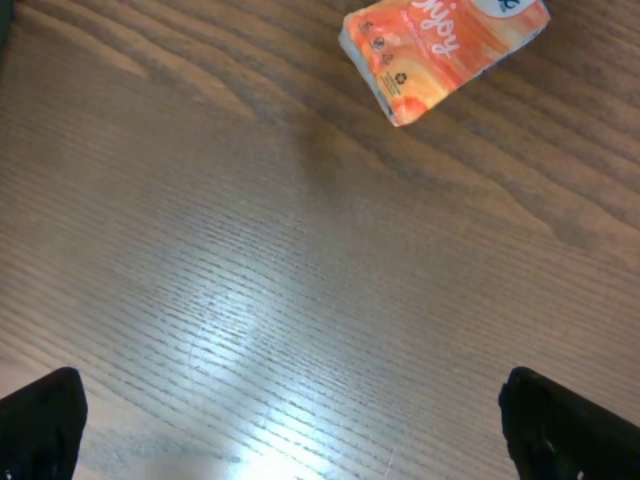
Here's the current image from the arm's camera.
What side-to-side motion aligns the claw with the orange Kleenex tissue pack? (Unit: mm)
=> Something like 55 mm to the right.
